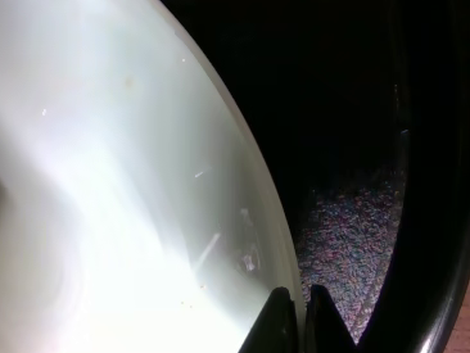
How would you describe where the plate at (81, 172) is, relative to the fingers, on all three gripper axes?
0.059 meters left; 0.023 meters up; 0.032 meters forward.
